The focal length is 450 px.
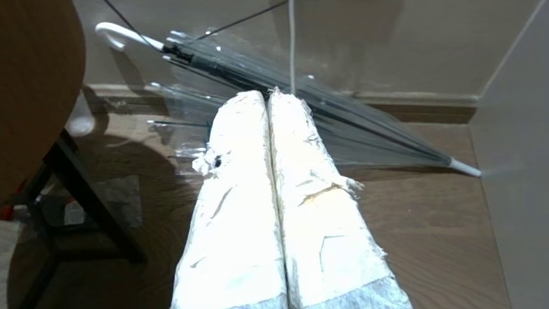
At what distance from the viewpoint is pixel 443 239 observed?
0.816 metres

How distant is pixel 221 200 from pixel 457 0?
2.290 ft

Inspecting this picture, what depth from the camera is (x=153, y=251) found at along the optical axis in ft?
2.610

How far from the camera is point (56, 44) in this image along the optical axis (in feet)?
1.148

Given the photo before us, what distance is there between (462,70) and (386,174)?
0.746 feet

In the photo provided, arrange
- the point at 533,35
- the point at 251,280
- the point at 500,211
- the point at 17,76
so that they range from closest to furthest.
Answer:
1. the point at 251,280
2. the point at 17,76
3. the point at 533,35
4. the point at 500,211

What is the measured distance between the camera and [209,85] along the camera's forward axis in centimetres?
77.0

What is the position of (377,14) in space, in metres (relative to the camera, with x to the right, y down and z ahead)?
(0.158, -0.217, 0.706)

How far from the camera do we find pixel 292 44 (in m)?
0.728

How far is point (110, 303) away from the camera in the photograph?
0.751 m

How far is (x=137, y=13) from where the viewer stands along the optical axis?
703 mm

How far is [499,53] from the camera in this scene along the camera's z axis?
30.56 inches

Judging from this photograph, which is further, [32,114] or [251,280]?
[32,114]

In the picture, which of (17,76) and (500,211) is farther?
(500,211)

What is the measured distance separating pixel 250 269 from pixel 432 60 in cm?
79.4

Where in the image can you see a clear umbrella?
[384,139]

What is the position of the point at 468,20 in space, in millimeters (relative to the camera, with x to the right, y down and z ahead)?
(298, -208, 714)

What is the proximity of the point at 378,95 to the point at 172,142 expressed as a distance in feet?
1.368
